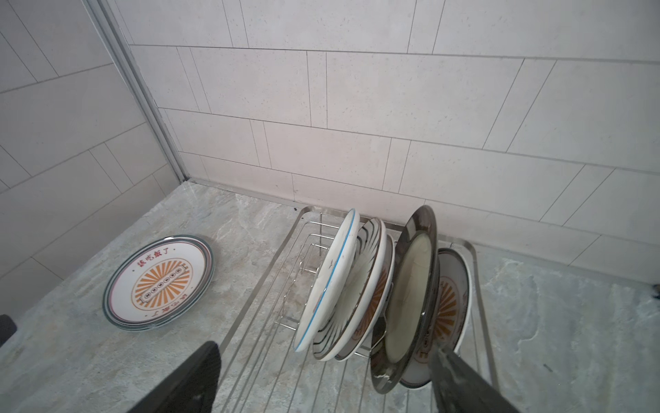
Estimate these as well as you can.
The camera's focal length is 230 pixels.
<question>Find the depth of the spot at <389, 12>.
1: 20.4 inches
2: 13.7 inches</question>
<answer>2: 13.7 inches</answer>
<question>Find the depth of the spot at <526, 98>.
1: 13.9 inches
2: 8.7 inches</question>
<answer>1: 13.9 inches</answer>
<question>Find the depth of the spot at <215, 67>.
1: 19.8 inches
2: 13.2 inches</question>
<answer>1: 19.8 inches</answer>
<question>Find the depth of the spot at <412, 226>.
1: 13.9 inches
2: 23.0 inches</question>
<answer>1: 13.9 inches</answer>
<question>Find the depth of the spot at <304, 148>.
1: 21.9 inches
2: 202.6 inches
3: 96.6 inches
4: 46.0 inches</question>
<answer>1: 21.9 inches</answer>
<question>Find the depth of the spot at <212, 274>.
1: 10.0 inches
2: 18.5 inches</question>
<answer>2: 18.5 inches</answer>
